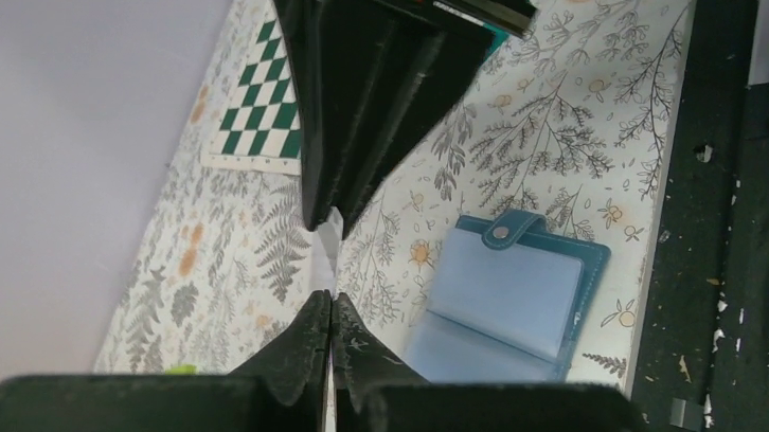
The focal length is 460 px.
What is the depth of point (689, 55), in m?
0.27
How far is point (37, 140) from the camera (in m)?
0.64
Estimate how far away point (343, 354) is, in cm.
9.2
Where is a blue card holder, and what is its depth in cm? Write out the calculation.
Location: (517, 275)
Endpoints: (434, 279), (580, 330)
Size in pixels = sqrt((580 - 434)^2 + (330 - 279)^2) = 155 px
Actual size ≈ 9.7 cm
Depth = focal length * actual size / size in pixels = 460 * 9.7 / 155 = 28.8 cm
